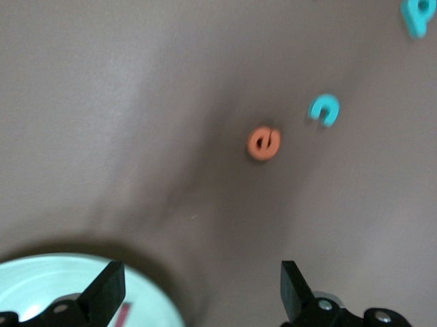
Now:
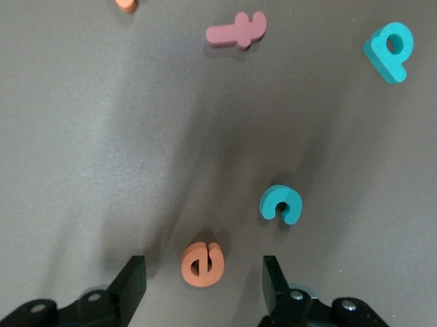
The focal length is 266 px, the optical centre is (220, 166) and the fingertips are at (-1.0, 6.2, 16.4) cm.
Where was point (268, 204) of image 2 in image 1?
[316, 107]
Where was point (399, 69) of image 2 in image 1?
[422, 26]
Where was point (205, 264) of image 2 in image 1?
[267, 142]
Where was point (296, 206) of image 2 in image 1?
[334, 112]
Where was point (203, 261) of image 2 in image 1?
[265, 139]
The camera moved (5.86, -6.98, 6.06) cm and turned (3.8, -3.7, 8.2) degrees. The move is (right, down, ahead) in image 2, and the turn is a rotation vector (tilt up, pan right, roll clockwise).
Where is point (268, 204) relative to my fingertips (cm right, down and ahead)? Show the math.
In image 1: (316, 107)
Lens distortion: small
Without the rotation = (316, 107) rotated by (-3.8, 3.7, -8.2) degrees = (326, 110)
Shift in y = 110 - 204 = -94 px
Pixels from centre = 110 - 166 = -56 px
Depth = (focal length * move down - pixels from centre * move ahead) / shift = (266 * (-6.98) - (-56) * 6.06) / (-94) = (-1856.68 - (-339.36)) / (-94) = -1517.32 / (-94) = 16.1 cm
Right of the camera = (x - centre x) * depth / focal length = (268 - 220) * 16.1 / 266 = 2.9 cm
Down from the camera = (y - centre y) * depth / focal length = (204 - 166) * 16.1 / 266 = 2.3 cm
Offset = (right, down, depth) - fingertips = (2.9, 2.3, 16.1) - (-1.0, 6.2, 16.4) = (3.9, -3.9, -0.3) cm
Between the fingers? no
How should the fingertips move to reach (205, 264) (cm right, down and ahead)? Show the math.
In image 1: (267, 142)
Lens distortion: small
Without the rotation = (267, 142) rotated by (-3.8, 3.7, -8.2) degrees = (282, 152)
Shift in y = 152 - 264 = -112 px
Pixels from centre = 152 - 166 = -14 px
Depth = (focal length * move down - pixels from centre * move ahead) / shift = (266 * (-6.98) - (-14) * 6.06) / (-112) = (-1856.68 - (-84.84)) / (-112) = -1771.84 / (-112) = 15.8 cm
Right of the camera = (x - centre x) * depth / focal length = (205 - 220) * 15.8 / 266 = -0.9 cm
Down from the camera = (y - centre y) * depth / focal length = (264 - 166) * 15.8 / 266 = 5.8 cm
Offset = (right, down, depth) - fingertips = (-0.9, 5.8, 15.8) - (-1.0, 6.2, 16.4) = (0.1, -0.4, -0.6) cm
Between the fingers? yes
